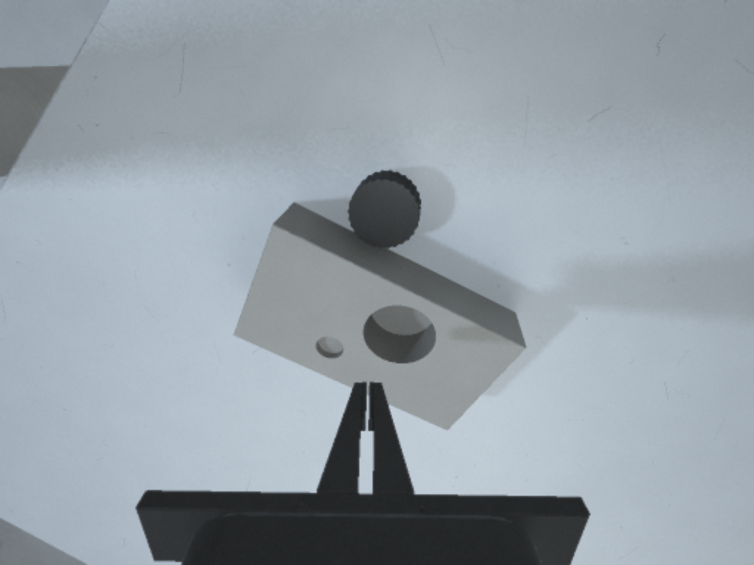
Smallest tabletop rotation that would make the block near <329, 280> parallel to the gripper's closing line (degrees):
24
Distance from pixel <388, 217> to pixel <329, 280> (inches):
1.6
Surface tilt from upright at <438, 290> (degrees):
0
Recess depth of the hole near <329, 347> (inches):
0.2
